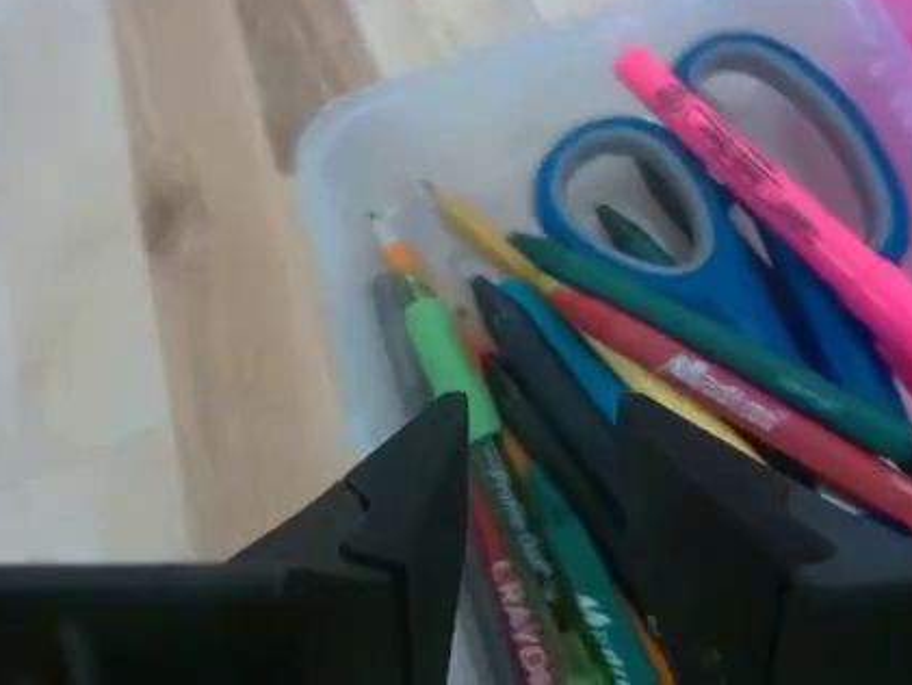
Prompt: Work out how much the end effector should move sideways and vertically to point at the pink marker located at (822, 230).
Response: 5.8 centimeters right and 2.0 centimeters up.

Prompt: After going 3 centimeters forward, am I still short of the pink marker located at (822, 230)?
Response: Yes.

